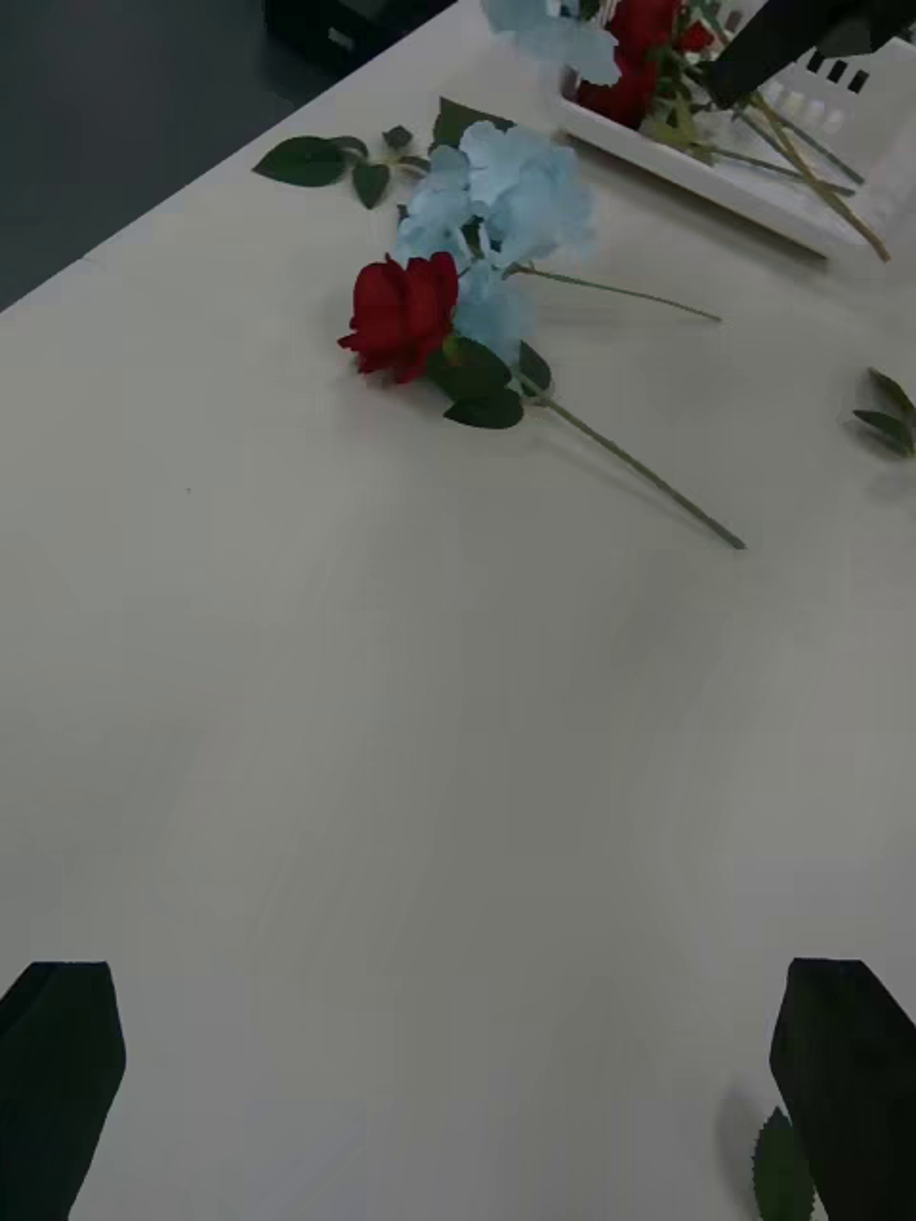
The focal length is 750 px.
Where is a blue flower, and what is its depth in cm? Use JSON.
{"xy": [506, 191], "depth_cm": 49.5}
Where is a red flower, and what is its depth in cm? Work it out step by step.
Position in the image: (399, 317)
Endpoints: (383, 372), (416, 260)
Apparent size = sqrt((416 - 383)**2 + (372 - 260)**2) = 117 px
True size ~ 7.4 cm
Distance = focal length * true size / apparent size = 750 * 7.4 / 117 = 47.4 cm
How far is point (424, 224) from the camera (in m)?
0.532
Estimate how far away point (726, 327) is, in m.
0.641
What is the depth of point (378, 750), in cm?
39.1
